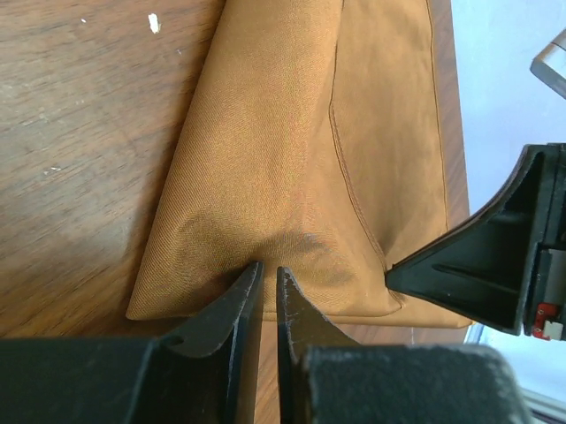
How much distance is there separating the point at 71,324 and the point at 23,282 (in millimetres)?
19

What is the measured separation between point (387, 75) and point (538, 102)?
27.5 centimetres

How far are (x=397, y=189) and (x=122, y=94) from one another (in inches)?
8.73

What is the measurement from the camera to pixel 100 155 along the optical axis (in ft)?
0.349

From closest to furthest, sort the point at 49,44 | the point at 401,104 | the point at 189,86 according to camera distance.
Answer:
the point at 49,44, the point at 189,86, the point at 401,104

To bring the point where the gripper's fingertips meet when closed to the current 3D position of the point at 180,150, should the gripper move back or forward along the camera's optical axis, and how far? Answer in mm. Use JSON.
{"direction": "back", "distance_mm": 27}

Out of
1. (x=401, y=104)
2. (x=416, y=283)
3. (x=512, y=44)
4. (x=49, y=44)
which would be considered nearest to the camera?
(x=49, y=44)

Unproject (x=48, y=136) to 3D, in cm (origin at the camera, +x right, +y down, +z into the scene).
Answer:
(-6.7, -2.2, 9.6)

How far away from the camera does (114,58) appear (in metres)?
0.108

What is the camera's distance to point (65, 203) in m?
0.100

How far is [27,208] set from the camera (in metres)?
0.093

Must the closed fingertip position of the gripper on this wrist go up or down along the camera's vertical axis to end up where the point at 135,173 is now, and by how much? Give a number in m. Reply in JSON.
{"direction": "up", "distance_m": 0.038}

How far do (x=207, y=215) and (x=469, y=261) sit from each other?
15.8cm

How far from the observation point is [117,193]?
0.365ft

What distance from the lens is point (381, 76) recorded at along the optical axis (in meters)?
0.244

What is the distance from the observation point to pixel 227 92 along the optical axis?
12.8 cm

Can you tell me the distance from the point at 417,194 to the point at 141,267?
26.4 cm

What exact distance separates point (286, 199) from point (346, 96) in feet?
0.311

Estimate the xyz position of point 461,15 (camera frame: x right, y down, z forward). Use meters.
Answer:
(0.199, -0.231, 0.394)

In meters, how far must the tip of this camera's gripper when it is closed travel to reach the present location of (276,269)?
0.008

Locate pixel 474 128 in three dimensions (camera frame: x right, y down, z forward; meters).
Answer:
(0.250, -0.116, 0.459)

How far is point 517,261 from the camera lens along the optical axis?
18.6cm

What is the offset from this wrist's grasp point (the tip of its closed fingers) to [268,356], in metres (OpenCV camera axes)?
(-0.002, 0.047, 0.025)

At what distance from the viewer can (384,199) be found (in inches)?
10.30

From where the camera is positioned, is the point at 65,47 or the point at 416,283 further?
the point at 416,283

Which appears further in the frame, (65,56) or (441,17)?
(441,17)
